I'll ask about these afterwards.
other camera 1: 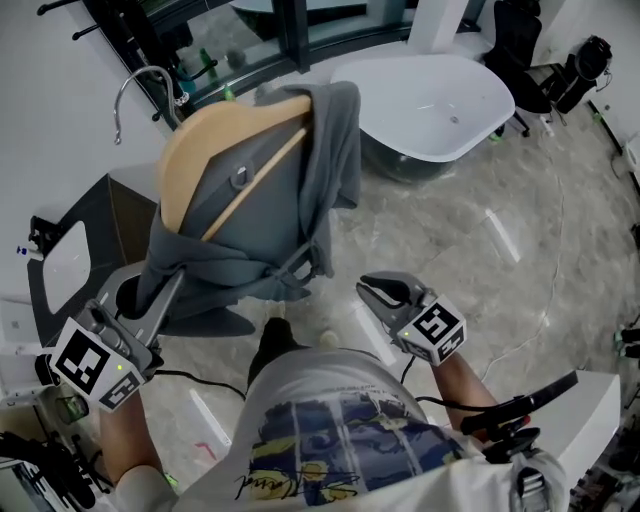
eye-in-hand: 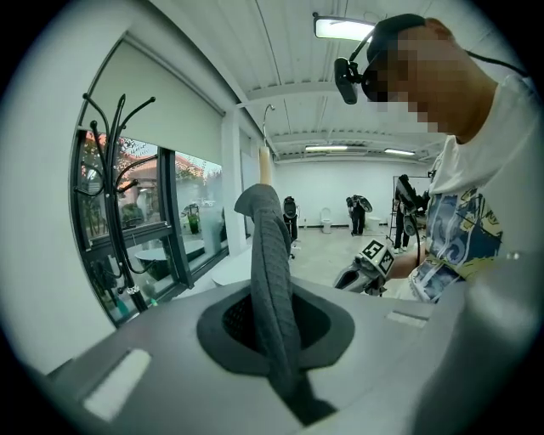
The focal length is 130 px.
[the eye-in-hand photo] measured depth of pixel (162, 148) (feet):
2.7
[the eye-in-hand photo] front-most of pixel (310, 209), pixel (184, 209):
pixel (184, 209)
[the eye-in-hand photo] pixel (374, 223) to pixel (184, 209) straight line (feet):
15.7
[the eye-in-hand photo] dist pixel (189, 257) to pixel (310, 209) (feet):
12.5
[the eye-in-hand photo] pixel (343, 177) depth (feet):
12.7
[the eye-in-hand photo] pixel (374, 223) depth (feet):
11.3
